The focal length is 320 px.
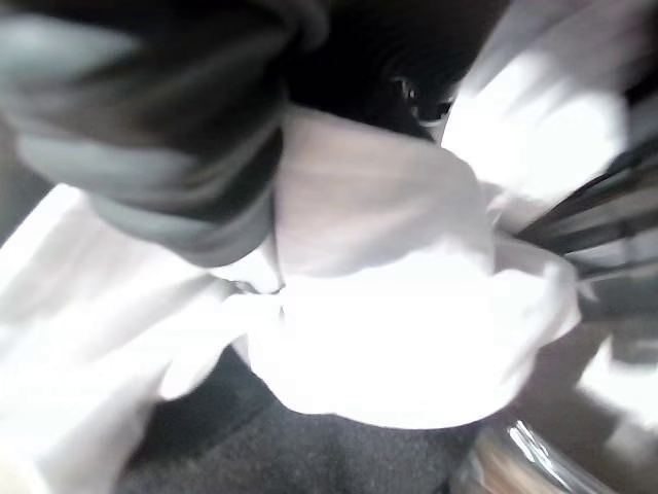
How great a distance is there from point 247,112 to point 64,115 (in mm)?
29

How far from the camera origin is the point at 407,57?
77mm

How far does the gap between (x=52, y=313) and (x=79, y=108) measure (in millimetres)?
64

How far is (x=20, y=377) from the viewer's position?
0.091 metres

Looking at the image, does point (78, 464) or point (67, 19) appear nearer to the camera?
point (67, 19)

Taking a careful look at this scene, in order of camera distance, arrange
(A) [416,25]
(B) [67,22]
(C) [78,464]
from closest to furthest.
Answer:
(B) [67,22]
(A) [416,25]
(C) [78,464]

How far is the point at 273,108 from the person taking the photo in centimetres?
6.6

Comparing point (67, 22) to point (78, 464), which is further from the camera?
point (78, 464)

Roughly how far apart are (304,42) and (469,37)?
4.2cm

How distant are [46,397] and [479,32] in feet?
0.489

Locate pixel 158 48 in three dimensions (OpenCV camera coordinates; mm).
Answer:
(-21, -30, 45)

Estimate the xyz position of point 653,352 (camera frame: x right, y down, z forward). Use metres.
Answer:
(0.178, 0.047, 0.167)

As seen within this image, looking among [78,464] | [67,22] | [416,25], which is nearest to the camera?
[67,22]

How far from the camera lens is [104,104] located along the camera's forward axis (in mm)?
48

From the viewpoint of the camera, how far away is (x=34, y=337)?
0.292 feet

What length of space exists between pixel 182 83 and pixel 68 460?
111mm

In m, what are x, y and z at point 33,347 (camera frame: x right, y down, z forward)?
(-0.077, 0.023, 0.090)

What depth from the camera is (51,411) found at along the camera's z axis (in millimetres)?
94

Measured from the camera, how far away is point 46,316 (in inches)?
3.46

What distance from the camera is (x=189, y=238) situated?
7.5 centimetres

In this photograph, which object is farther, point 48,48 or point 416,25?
point 416,25

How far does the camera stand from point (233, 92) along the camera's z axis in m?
0.057

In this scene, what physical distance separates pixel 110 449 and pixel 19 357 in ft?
0.123
